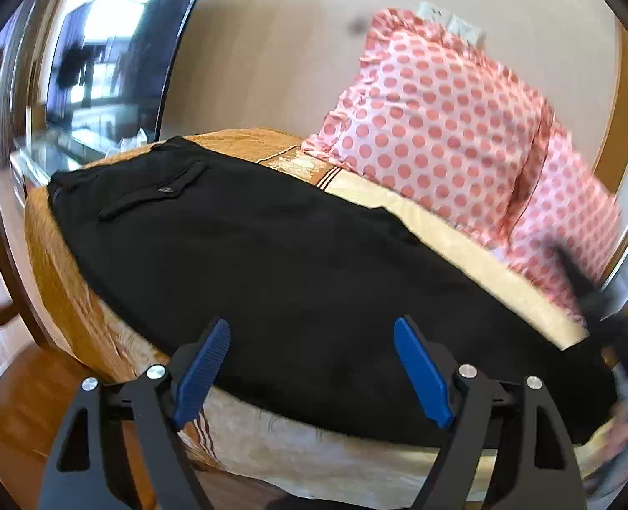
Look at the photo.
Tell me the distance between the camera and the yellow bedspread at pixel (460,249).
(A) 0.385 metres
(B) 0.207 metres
A
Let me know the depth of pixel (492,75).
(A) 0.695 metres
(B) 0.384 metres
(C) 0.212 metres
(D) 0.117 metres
B
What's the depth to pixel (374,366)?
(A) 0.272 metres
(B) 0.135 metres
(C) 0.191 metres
B
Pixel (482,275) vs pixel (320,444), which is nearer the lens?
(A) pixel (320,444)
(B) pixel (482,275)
A
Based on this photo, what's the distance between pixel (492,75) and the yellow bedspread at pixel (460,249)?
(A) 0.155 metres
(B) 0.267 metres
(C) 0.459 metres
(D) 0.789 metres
C
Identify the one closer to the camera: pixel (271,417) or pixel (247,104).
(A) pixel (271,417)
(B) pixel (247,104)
A
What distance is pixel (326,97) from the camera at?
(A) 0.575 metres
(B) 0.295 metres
A
